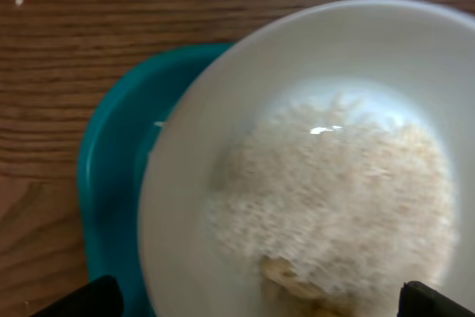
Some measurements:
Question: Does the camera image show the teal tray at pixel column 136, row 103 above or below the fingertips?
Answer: above

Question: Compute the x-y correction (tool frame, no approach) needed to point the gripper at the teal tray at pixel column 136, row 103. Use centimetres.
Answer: 4.4 left / 4.4 up

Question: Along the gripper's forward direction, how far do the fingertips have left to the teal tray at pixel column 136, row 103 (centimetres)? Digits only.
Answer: 4.6

